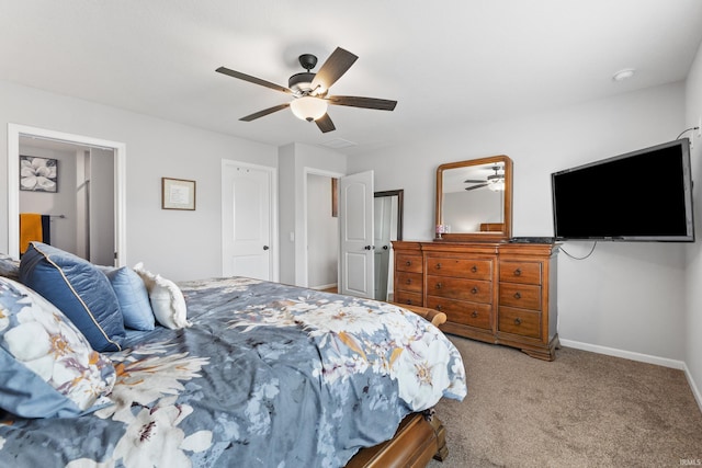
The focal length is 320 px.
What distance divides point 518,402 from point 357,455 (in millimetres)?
1438

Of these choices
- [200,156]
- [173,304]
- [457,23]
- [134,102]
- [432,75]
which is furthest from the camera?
[200,156]

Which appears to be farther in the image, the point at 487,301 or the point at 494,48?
the point at 487,301

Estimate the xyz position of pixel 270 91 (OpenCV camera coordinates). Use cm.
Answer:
(-73, -130, 291)

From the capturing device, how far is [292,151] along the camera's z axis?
4.56 metres

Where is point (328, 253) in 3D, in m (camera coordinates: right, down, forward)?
(-0.44, 0.39, 6.30)

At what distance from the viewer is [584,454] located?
5.34 ft

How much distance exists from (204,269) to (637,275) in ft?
14.8

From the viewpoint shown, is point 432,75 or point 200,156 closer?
point 432,75

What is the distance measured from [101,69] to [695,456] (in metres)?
4.51

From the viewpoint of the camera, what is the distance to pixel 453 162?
13.0 ft

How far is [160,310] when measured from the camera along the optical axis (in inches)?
56.1

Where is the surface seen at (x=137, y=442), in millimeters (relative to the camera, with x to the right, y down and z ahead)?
(-464, 453, 695)

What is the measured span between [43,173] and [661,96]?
7.02 m

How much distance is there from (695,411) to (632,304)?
106 cm

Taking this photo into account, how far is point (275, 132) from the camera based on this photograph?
161 inches

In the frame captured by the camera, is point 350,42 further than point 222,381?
Yes

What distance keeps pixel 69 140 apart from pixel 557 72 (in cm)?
439

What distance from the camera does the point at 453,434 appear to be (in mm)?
1794

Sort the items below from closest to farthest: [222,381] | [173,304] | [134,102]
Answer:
1. [222,381]
2. [173,304]
3. [134,102]

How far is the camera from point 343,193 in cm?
499

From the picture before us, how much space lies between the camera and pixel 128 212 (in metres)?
3.39

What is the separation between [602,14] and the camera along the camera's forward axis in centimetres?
187
